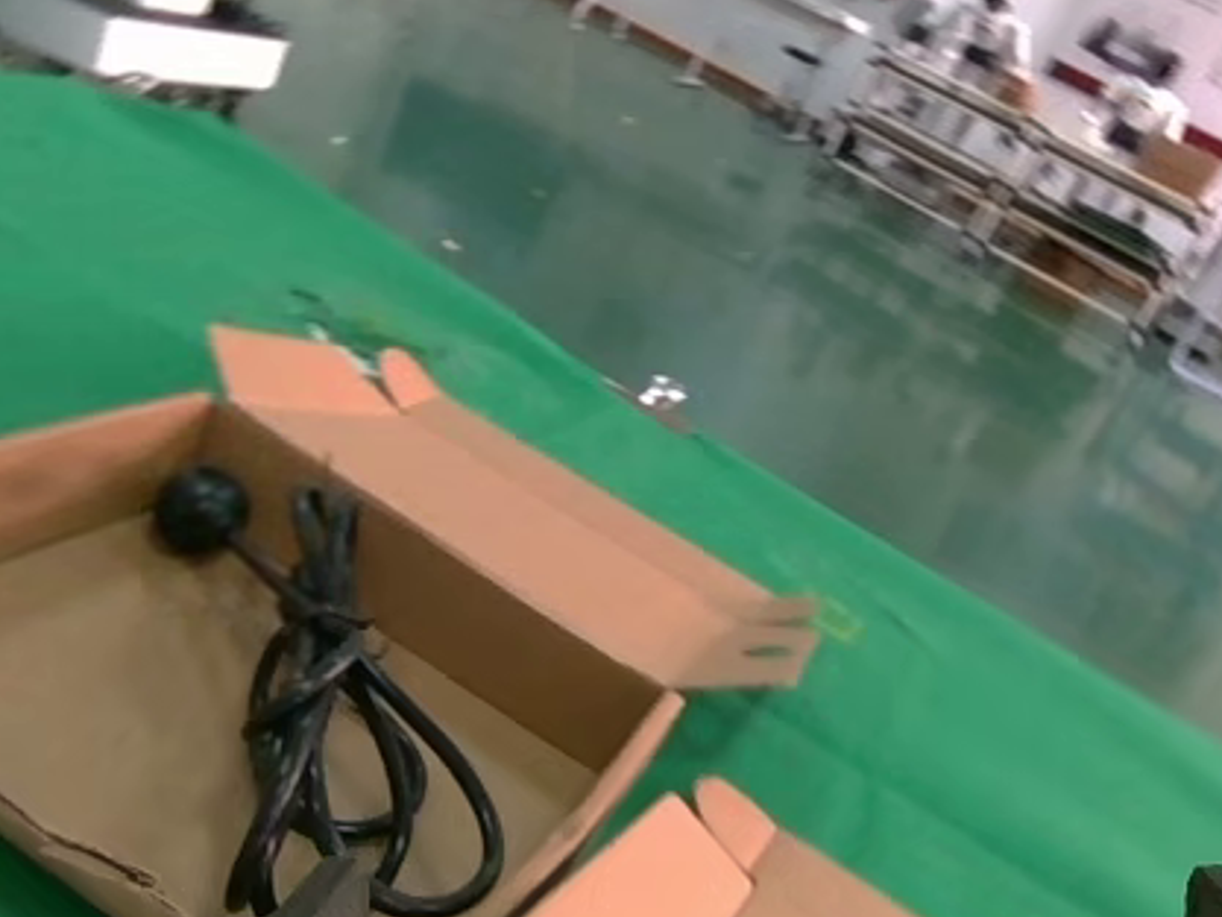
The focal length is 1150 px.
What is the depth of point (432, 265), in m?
0.89
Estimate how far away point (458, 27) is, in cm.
588.3
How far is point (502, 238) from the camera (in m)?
3.65
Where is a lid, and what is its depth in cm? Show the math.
Position in the image: (666, 610)
Edge pixels: (217, 329), (796, 680)
Apparent span = √((796 − 217)² + (680 − 329)²) = 677 px
True span ≈ 31.3 cm
Depth = focal length × true span / apparent span = 1150 × 31.3 / 677 = 53.2 cm
